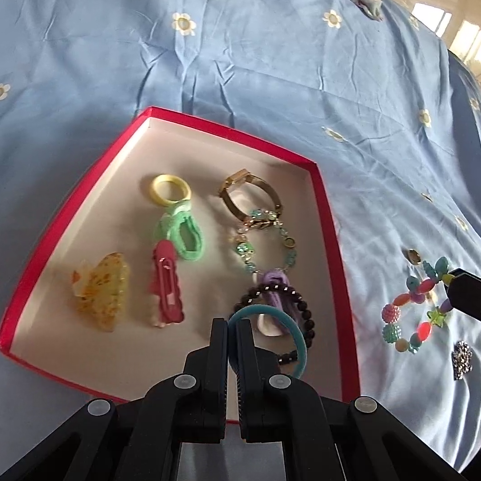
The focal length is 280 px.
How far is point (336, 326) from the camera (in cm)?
19.5
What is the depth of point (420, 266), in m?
0.296
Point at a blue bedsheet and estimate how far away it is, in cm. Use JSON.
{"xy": [30, 85], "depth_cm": 29.5}
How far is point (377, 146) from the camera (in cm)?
46.3
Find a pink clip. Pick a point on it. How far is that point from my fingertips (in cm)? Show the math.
Where the fingertips would meet: pixel (228, 329), depth: about 13.1 cm
Pink clip: pixel (165, 284), depth: about 17.5 cm
Forward = object depth - fingertip depth = 17.5 - 13.1 = 4.4 cm
Right of the fingertips: about -4.1 cm
Down from the fingertips: about -1.7 cm
Straight-line distance = sqrt(forward^2 + right^2 + down^2) = sqrt(4.4^2 + (-4.1)^2 + (-1.7)^2) = 6.2 cm
